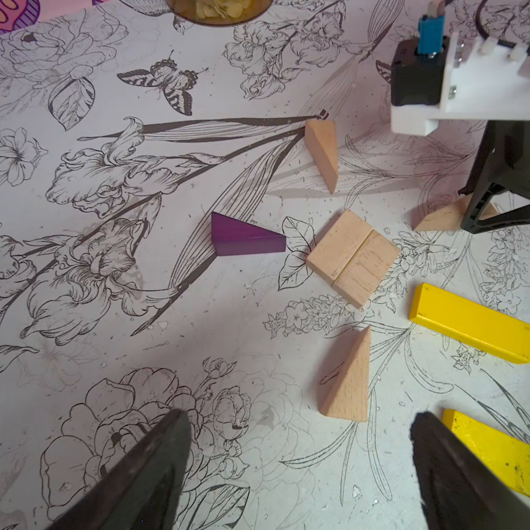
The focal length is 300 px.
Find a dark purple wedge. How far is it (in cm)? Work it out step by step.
Pixel: (244, 236)
Edges: (210, 234), (280, 234)
Size in pixels = 280 − 210 = 70 px
Real size ≈ 5.4 cm
Distance = focal length × real size / size in pixels = 300 × 5.4 / 70 = 23.1 cm
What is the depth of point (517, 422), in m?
0.226
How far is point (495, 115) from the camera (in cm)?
18.2
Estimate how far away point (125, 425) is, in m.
0.209
